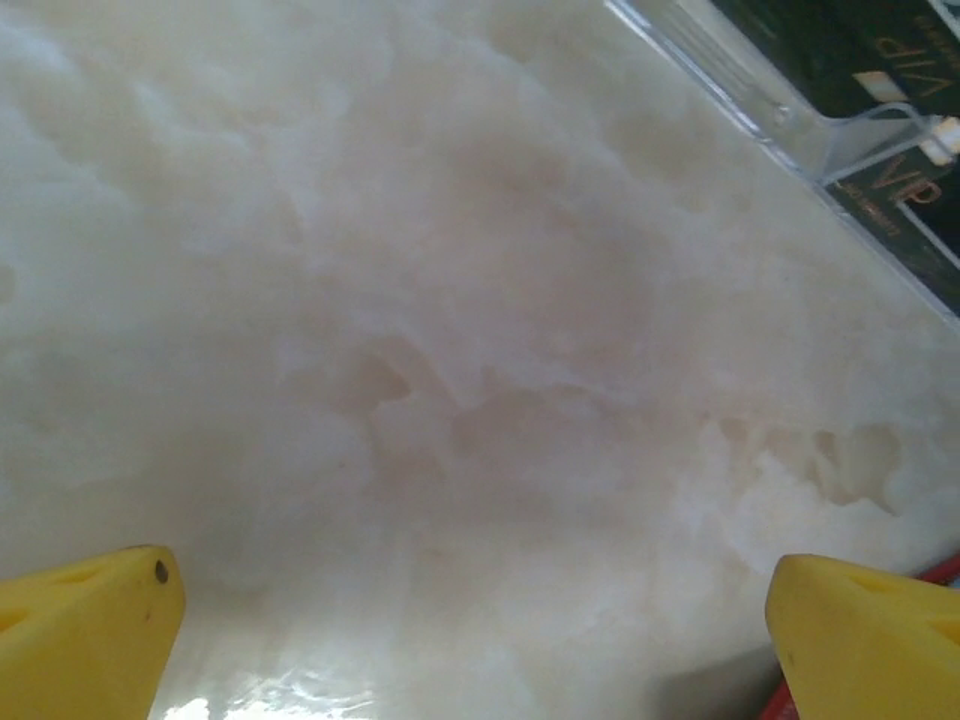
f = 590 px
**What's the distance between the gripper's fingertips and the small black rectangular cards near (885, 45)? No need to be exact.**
About 141 mm from the small black rectangular cards near (885, 45).

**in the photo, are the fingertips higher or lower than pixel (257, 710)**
In the photo, the fingertips appear higher than pixel (257, 710).

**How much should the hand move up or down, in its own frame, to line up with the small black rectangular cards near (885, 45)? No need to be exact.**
The up/down offset of the small black rectangular cards near (885, 45) from the tool axis, in the end effector's frame, is 79 mm up.

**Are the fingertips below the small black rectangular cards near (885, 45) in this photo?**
Yes.

